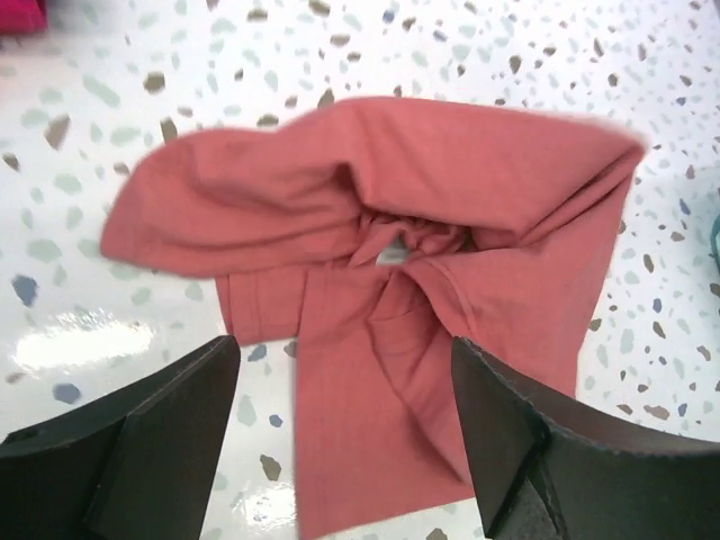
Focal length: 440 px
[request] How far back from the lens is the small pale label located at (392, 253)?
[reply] It's 360mm away.
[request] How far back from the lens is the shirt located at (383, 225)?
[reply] It's 339mm away.
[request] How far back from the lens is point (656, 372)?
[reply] It's 427mm away.
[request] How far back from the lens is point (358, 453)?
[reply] It's 321mm away.
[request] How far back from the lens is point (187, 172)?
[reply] It's 308mm away.
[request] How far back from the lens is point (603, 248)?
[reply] It's 356mm away.
